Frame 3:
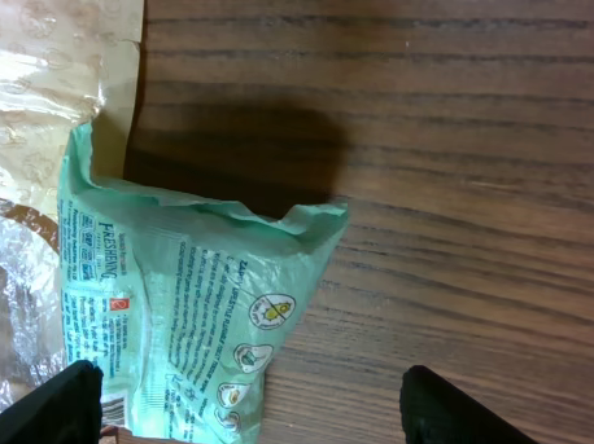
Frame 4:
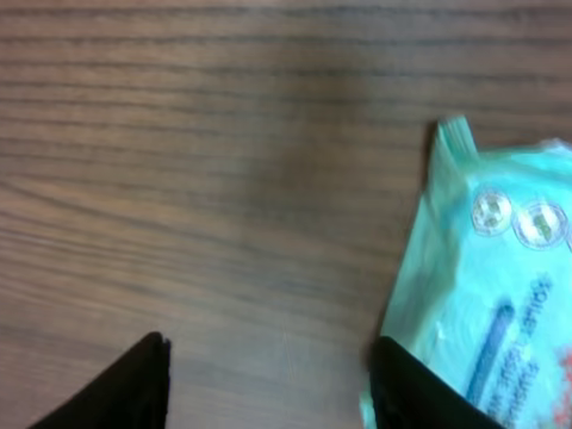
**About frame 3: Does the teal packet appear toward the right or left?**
left

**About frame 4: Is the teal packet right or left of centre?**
right

